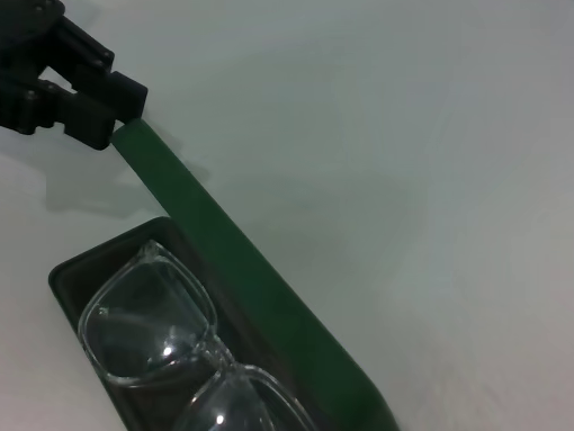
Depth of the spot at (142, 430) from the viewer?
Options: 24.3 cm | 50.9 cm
24.3 cm
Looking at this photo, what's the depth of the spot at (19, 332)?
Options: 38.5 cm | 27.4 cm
27.4 cm
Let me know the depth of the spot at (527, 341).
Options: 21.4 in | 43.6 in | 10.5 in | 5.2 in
10.5 in
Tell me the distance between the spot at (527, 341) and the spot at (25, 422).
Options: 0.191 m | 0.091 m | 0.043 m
0.191 m
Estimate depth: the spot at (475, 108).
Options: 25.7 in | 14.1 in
14.1 in
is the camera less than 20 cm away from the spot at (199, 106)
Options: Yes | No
No
